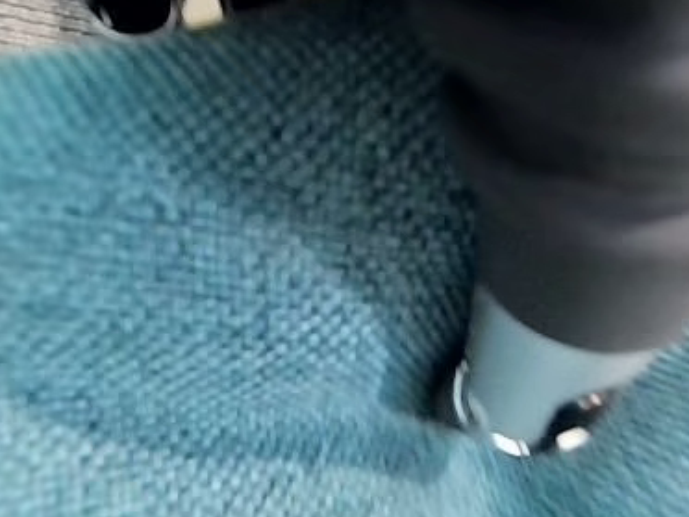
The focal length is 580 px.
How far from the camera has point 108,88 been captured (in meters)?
0.08

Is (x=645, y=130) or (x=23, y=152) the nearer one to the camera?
(x=645, y=130)

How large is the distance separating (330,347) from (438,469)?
2.9cm

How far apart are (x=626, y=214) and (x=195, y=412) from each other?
0.06 metres

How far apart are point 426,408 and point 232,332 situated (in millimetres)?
33

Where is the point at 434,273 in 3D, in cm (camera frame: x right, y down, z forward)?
(1.3, 0.2, 8.4)

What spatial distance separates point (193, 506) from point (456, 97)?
6.5 centimetres

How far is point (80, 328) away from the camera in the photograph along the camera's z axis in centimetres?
8.0

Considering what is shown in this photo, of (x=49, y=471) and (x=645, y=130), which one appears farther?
(x=49, y=471)

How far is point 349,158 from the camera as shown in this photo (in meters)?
0.08

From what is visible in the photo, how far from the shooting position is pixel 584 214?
0.06 meters

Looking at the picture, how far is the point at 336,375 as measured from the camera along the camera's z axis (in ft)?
0.27

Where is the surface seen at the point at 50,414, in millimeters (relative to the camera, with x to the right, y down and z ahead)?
(-42, 22, 81)

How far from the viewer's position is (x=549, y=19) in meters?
0.05

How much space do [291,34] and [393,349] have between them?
4.6cm

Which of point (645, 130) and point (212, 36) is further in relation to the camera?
point (212, 36)

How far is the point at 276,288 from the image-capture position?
0.08 metres

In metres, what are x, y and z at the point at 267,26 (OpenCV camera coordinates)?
(-0.010, -0.031, 0.084)

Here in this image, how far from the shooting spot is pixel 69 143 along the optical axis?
3.16 inches

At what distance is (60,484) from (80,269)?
0.100 feet

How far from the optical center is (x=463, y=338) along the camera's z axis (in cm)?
8.9
